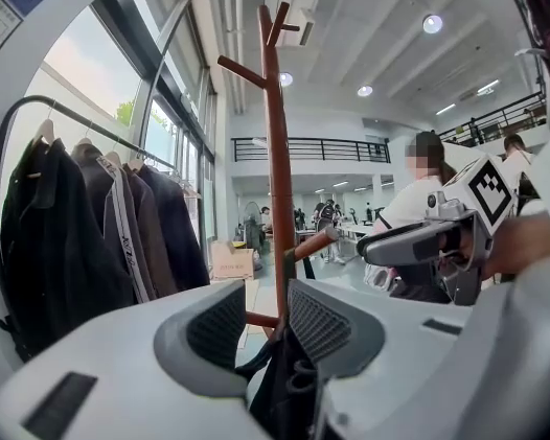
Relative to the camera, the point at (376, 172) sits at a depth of 522.7 cm.
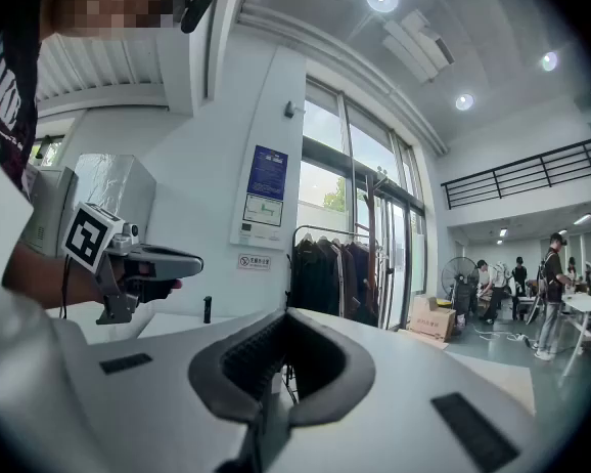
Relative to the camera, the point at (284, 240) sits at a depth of 120.3 cm.
